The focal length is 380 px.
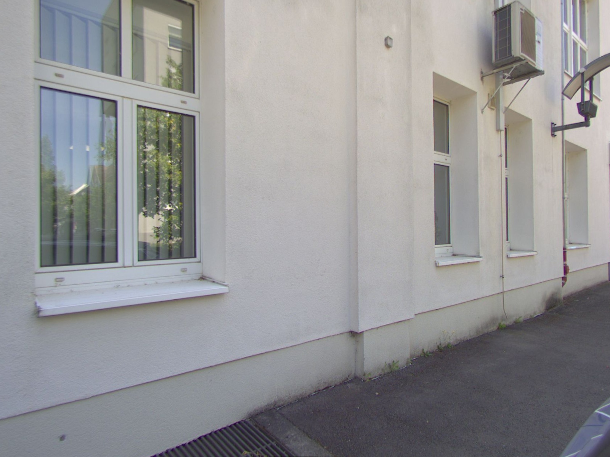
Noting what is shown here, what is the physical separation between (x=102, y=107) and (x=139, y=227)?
3.25ft

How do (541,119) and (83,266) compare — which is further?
(541,119)

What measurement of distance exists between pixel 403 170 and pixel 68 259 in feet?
10.6

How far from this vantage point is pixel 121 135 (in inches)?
107

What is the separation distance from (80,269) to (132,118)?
1102 mm

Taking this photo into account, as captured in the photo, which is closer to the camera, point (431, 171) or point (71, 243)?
point (71, 243)

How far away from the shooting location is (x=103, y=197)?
2850mm

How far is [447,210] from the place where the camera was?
566 cm

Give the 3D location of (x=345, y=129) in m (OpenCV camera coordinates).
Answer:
(0.40, -0.93, 3.66)

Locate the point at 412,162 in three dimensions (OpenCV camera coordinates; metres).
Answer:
(1.23, -0.73, 4.32)

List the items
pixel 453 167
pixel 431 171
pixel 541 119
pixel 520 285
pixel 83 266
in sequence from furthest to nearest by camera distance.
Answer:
pixel 541 119 → pixel 520 285 → pixel 453 167 → pixel 431 171 → pixel 83 266

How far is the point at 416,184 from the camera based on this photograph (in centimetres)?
435

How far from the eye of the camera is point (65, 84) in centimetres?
250

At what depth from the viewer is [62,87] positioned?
249 centimetres

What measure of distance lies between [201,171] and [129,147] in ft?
2.19

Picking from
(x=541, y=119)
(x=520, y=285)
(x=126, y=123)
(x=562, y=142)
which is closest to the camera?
(x=126, y=123)

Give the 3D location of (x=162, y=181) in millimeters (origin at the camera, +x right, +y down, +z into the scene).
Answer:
(-1284, -411, 3396)

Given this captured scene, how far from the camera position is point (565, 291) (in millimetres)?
8069

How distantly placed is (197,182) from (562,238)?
9105 mm

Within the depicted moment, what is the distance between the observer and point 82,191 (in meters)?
2.96

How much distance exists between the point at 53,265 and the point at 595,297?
9.71 m

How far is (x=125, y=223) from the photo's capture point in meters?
2.72

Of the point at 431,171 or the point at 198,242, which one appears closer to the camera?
the point at 198,242
